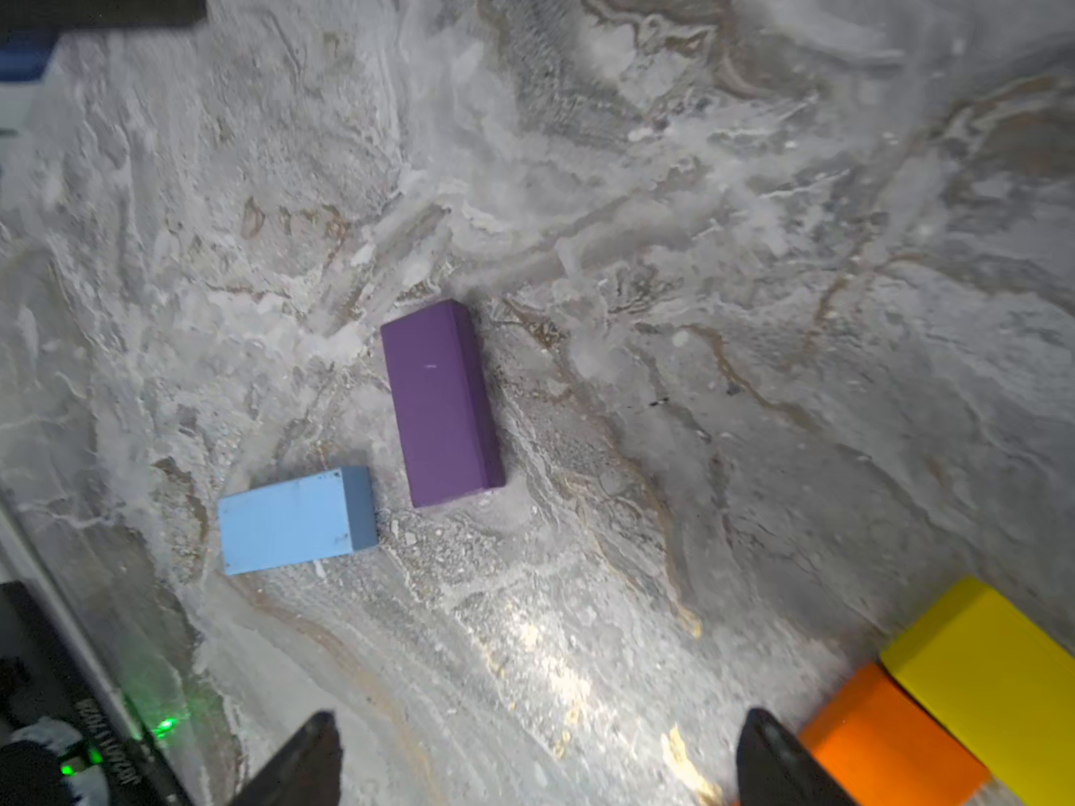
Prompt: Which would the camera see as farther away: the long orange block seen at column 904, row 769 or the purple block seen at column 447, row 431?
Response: the purple block

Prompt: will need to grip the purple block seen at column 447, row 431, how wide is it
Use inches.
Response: 1.2 in

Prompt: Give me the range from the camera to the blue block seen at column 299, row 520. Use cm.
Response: 19.4 cm

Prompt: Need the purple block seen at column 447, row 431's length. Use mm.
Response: 60 mm

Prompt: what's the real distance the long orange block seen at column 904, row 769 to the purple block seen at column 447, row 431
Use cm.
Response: 14.9 cm

